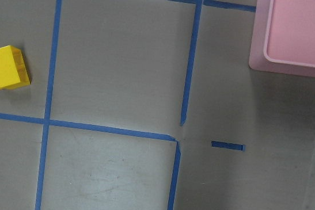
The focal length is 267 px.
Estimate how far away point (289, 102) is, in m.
0.470
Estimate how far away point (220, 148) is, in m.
0.478
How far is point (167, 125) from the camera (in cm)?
47.7
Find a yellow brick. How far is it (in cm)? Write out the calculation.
Position in the image: (6, 68)
Edges: (0, 48), (12, 89)
Apparent size = √((12 − 0)² + (89 − 48)²) = 43 px
Physical size ≈ 6.8 cm
Depth = focal length × physical size ÷ apparent size = 267 × 6.8 ÷ 43 = 42.2 cm
